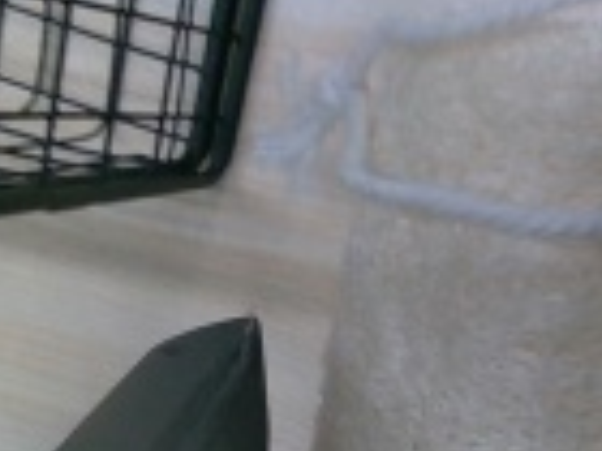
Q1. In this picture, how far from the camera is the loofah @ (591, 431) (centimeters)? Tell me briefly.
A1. The range from the camera to the loofah @ (591, 431) is 6.6 cm.

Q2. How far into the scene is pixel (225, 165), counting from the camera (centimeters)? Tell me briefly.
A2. Measured from the camera, pixel (225, 165) is 15.9 cm away.

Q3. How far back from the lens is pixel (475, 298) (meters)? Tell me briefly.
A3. Looking through the camera, pixel (475, 298) is about 0.068 m away.

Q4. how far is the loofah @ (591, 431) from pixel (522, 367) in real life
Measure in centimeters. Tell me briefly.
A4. Measured point to point, pixel (522, 367) and the loofah @ (591, 431) are 0.7 cm apart.

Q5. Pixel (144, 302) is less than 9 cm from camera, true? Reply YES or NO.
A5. NO

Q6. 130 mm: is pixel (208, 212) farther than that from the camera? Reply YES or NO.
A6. YES

